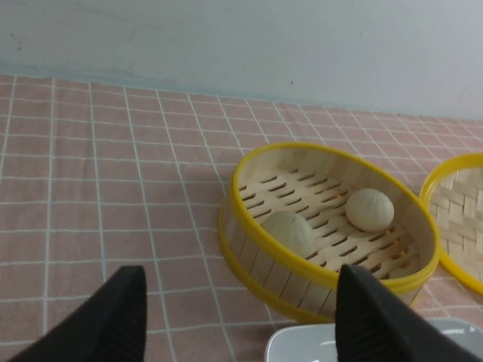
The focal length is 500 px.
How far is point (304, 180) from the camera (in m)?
0.600
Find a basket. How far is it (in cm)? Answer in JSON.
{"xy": [300, 177], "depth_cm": 60.5}
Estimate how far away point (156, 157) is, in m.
0.610
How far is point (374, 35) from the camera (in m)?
0.832
